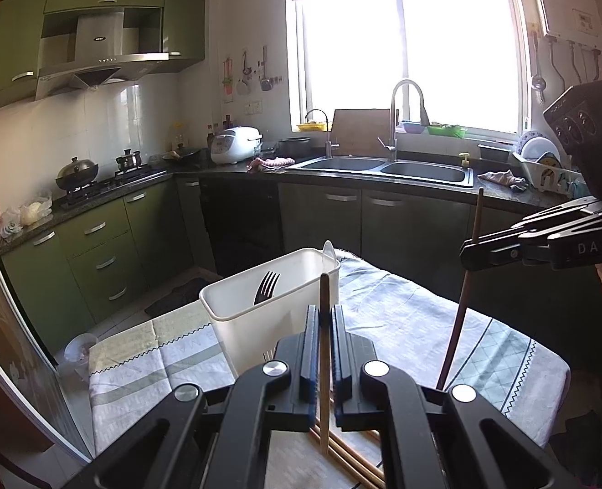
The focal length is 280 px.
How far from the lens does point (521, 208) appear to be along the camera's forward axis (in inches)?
26.73

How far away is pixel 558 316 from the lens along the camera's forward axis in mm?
691

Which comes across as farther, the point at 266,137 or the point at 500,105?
the point at 266,137

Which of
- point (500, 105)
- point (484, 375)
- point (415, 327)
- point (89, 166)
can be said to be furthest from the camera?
point (89, 166)

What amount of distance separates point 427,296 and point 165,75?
2503mm

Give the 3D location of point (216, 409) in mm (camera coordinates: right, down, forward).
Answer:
(-25, 47, 68)

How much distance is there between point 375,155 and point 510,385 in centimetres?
127.1

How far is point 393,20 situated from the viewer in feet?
3.803

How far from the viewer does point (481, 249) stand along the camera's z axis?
159 mm

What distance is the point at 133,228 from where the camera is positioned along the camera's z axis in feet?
4.924

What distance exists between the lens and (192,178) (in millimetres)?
1564

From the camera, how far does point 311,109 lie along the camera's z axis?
1698 mm

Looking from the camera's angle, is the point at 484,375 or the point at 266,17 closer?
the point at 484,375

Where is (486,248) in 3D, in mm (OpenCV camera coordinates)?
(122, 2, 157)

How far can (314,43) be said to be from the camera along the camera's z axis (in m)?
1.486

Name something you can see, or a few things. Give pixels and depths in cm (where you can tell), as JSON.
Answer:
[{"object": "light wooden chopstick", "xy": [324, 357]}, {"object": "green-and-white checked cloth", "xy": [398, 312], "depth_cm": 43.8}, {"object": "white spoon", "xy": [329, 252]}, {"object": "dark wooden chopstick", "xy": [462, 298]}, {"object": "white utensil caddy", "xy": [275, 307], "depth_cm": 25.2}, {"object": "sink", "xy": [380, 170]}]

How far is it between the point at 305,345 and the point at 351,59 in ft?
5.830

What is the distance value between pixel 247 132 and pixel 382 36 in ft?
3.292
